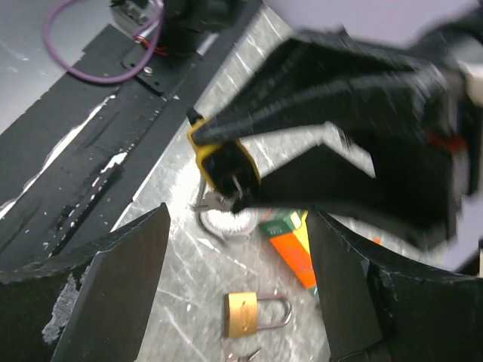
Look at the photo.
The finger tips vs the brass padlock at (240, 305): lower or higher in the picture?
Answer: Higher
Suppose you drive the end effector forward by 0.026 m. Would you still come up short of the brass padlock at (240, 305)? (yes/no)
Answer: Yes
